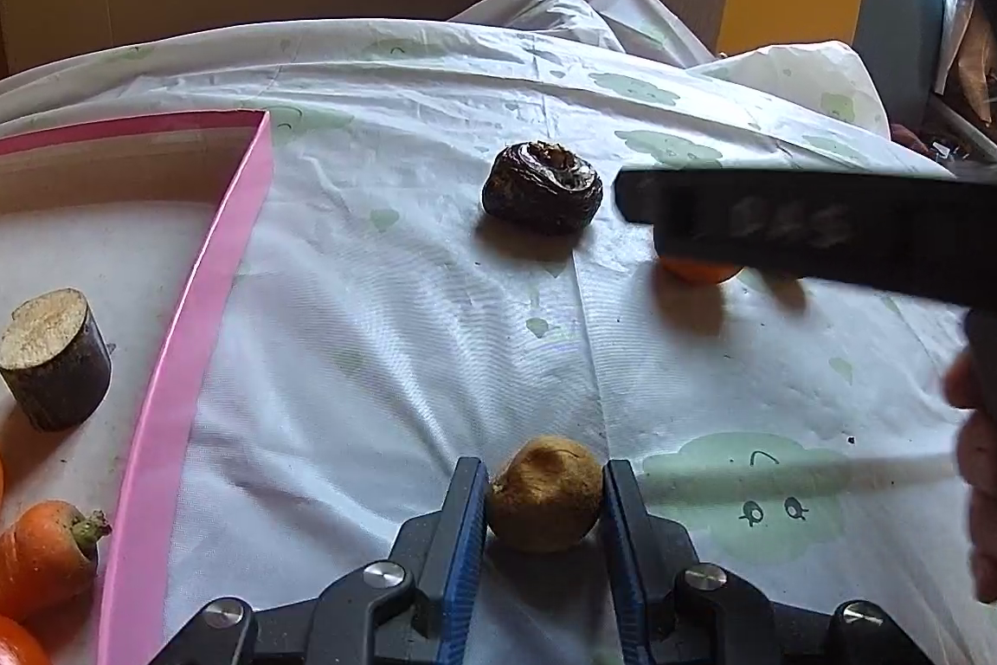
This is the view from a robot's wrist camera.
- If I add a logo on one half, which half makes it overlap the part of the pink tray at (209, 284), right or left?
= left
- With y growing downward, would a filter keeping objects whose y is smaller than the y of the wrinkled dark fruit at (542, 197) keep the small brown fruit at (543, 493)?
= no
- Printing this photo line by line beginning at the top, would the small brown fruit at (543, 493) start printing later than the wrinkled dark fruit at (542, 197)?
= yes
